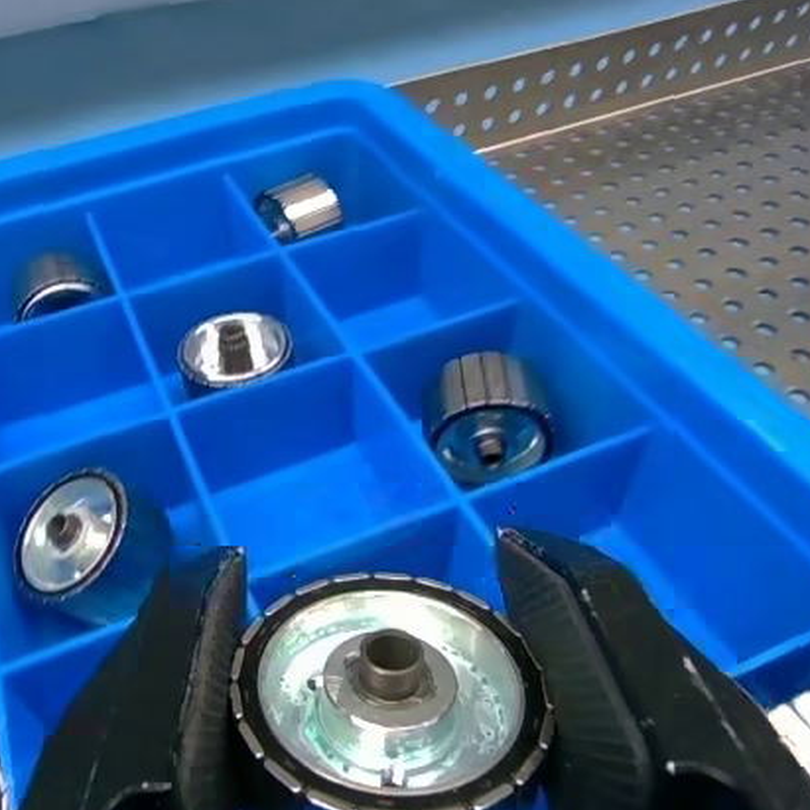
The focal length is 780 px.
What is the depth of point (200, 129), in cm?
26.2
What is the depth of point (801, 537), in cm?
14.9
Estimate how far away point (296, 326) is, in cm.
24.5
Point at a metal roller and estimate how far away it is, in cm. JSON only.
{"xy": [395, 747], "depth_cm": 7.5}
